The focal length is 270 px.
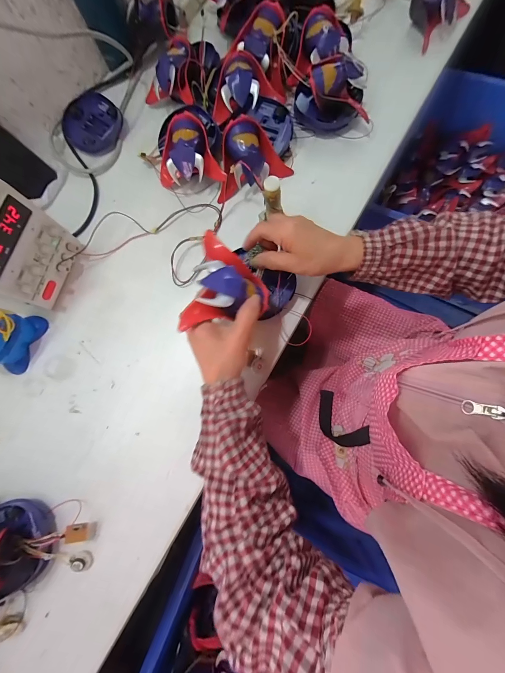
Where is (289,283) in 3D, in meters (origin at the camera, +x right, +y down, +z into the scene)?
(0.054, -0.077, 0.397)

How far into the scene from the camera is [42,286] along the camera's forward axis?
0.420m

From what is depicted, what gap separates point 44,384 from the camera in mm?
426

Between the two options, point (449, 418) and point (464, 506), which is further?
point (449, 418)

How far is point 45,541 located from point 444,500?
452mm

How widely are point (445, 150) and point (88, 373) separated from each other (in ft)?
3.106

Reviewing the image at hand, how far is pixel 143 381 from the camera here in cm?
41.6

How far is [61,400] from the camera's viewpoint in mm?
416

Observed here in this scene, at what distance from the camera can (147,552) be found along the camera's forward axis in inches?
13.89

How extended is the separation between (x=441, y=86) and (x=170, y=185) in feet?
2.179

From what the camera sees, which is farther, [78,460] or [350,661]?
[78,460]

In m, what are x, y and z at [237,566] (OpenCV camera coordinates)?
(-0.013, 0.195, 0.233)

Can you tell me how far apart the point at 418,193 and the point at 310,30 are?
1.316 feet

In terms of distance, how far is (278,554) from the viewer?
0.255 metres

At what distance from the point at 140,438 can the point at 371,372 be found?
375mm

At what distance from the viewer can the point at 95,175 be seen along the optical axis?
0.502m

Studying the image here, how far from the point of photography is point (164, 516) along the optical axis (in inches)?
14.37

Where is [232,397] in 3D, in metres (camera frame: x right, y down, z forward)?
(-0.021, 0.066, 0.294)

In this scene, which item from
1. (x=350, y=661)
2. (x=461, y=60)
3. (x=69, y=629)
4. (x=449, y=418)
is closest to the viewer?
(x=350, y=661)

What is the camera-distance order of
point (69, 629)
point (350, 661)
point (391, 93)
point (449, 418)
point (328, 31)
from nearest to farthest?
point (350, 661) < point (449, 418) < point (69, 629) < point (328, 31) < point (391, 93)

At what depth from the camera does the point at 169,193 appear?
473 mm

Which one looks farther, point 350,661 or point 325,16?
point 325,16

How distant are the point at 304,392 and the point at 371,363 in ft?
0.458
